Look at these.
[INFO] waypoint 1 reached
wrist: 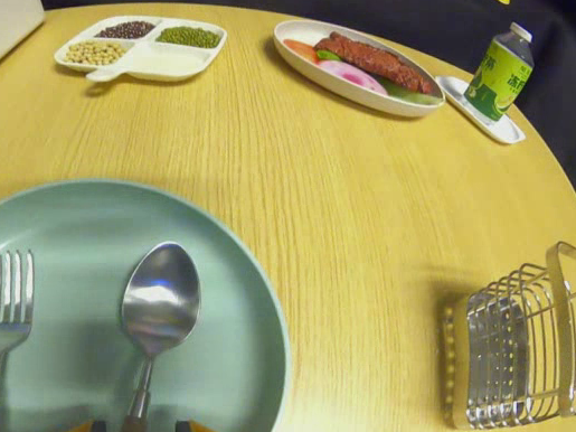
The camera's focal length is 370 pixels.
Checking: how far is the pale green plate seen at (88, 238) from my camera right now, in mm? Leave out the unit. 184
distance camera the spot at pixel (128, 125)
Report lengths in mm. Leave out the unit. 264
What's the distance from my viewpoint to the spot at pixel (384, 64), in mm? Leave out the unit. 377
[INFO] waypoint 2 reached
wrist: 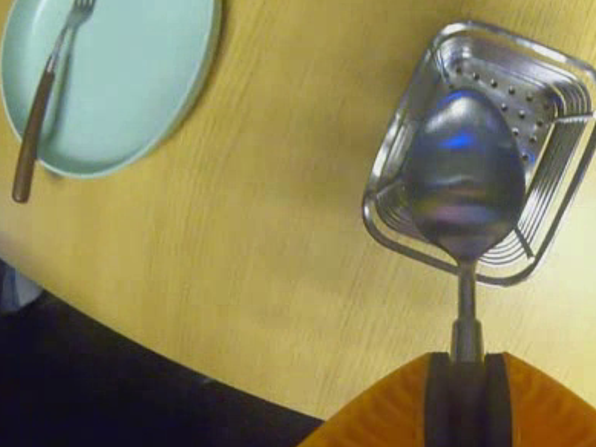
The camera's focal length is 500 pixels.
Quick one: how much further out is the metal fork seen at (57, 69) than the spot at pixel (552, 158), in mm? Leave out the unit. 104
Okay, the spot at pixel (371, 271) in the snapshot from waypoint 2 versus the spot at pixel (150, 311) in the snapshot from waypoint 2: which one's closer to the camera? spot at pixel (371, 271) in the snapshot from waypoint 2
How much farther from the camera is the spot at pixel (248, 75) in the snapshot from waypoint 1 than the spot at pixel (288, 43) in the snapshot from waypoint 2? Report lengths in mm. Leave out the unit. 67
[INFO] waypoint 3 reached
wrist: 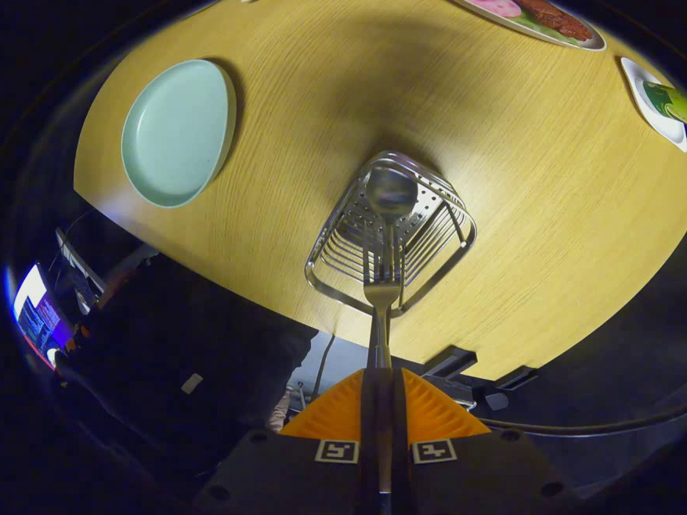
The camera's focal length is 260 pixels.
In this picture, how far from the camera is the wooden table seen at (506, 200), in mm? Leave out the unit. 186
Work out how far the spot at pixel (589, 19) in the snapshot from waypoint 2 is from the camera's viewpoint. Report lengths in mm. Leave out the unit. 223
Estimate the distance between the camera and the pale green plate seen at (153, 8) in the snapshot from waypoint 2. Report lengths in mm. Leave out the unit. 306
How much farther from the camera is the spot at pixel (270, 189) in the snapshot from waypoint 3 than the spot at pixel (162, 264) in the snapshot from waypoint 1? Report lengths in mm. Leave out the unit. 52
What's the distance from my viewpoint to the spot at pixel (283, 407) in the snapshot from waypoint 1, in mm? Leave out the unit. 140
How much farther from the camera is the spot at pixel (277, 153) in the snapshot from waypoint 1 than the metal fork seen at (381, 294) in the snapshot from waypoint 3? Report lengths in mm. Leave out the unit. 122
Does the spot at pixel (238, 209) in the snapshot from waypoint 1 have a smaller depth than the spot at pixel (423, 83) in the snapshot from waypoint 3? No.
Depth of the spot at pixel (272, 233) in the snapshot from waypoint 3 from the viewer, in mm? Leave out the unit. 263
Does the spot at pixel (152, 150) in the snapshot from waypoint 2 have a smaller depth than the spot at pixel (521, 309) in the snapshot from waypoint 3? No.
